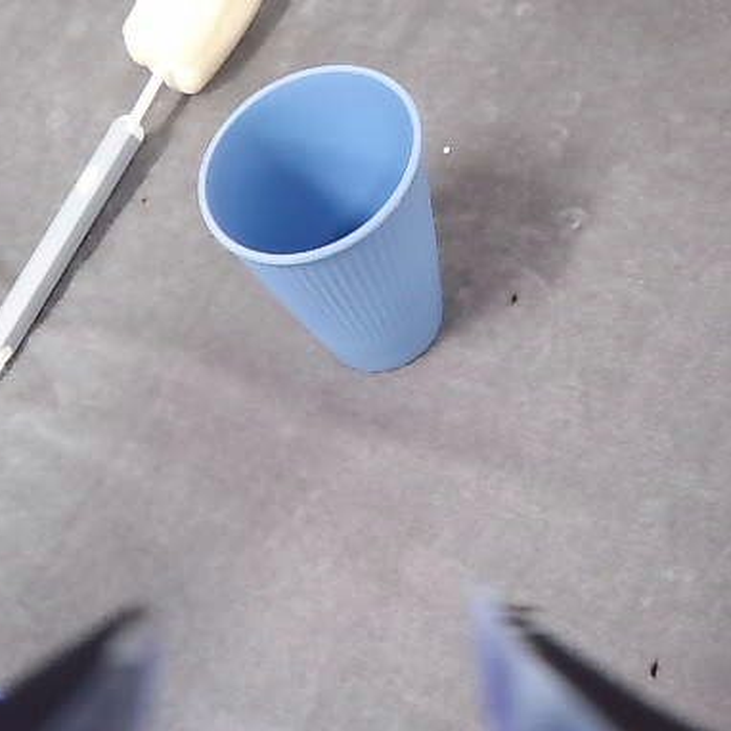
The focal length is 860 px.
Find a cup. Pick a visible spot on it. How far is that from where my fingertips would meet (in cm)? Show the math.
Where the fingertips would meet: at (320, 622), depth ≈ 13.4 cm
Cup: at (312, 173), depth ≈ 35.9 cm
Forward = object depth − fingertip depth = 35.9 − 13.4 = 22.5 cm
Right of the fingertips ≈ -0.3 cm
Down from the fingertips ≈ -14.4 cm
Distance = √(forward² + right² + down²) = √(22.5² + (-0.3)² + (-14.4)²) = 26.7 cm
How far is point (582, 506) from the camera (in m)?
0.334
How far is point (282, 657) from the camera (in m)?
0.350
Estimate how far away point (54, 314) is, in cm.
45.9
